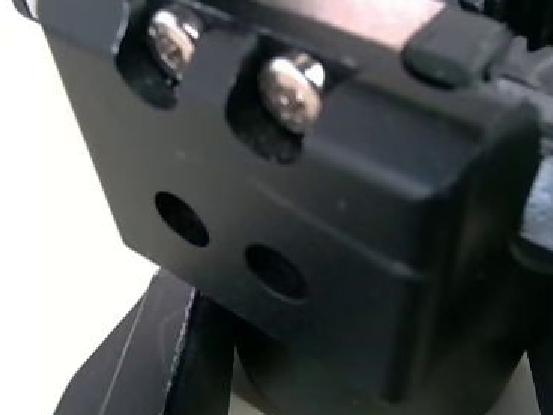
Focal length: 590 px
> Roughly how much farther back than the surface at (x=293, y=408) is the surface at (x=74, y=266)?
28 mm farther.
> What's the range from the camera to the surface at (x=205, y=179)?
Maybe 51 mm.
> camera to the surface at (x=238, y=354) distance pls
It's about 87 mm away.
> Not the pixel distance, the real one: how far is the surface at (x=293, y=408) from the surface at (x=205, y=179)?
42 mm
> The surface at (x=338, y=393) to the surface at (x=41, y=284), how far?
Close to 60 mm.
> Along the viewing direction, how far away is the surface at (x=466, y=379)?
Somewhere near 67 mm.
